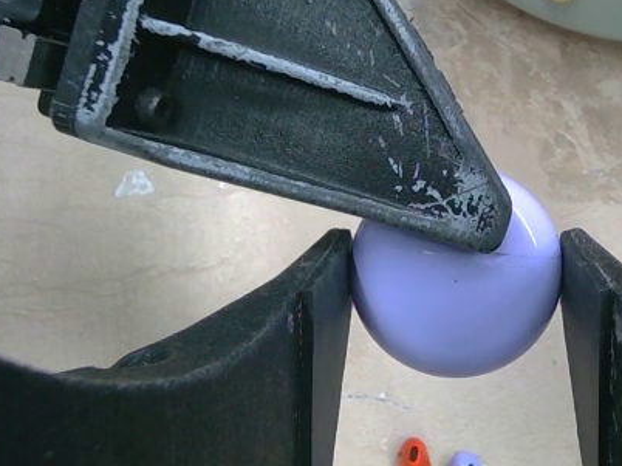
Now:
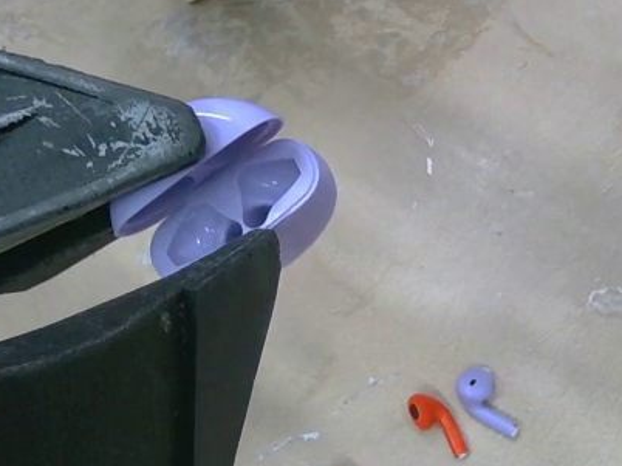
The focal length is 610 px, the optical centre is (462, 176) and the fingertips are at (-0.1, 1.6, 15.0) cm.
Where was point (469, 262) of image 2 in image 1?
[518, 366]
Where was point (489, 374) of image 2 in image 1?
out of view
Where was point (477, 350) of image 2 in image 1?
[481, 440]
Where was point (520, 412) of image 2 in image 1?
out of view
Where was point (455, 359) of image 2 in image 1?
[459, 433]
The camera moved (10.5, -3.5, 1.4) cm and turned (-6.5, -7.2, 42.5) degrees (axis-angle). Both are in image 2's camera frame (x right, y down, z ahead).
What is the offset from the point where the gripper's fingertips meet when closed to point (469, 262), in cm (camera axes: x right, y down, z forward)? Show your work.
In image 1: (518, 366)
Lens distortion: small
Without the rotation = (518, 366) rotated by (6.5, 7.2, -42.5) degrees = (679, 188)
Shift in x = 679 - 469 = 210 px
Pixels from centre = 679 - 462 = 217 px
Depth = (focal length * move right - pixels from centre * move ahead) / shift = (610 * 10.5 - 217 * 1.4) / 210 = (6405 - 303.8) / 210 = 6101.2 / 210 = 29.1 cm
Right of the camera = (x - centre x) * depth / focal length = (469 - 462) * 29.1 / 610 = 0.3 cm
Down from the camera = (y - centre y) * depth / focal length = (262 - 176) * 29.1 / 610 = 4.1 cm
From the fingertips = (right, down, depth) - fingertips = (0.3, 4.1, 29.1) - (-0.1, 1.6, 15.0) = (0.4, 2.5, 14.1) cm
Between the fingers? no
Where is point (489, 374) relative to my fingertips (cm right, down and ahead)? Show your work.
In image 1: out of view, so can't triangulate
Depth by eye ≈ 26.3 cm
Right of the camera = (x - centre x) * depth / focal length = (489 - 462) * 26.3 / 610 = 1.2 cm
Down from the camera = (y - centre y) * depth / focal length = (374 - 176) * 26.3 / 610 = 8.5 cm
From the fingertips = (right, down, depth) - fingertips = (1.2, 8.5, 26.3) - (-0.1, 1.6, 15.0) = (1.3, 6.9, 11.3) cm
Between the fingers? no
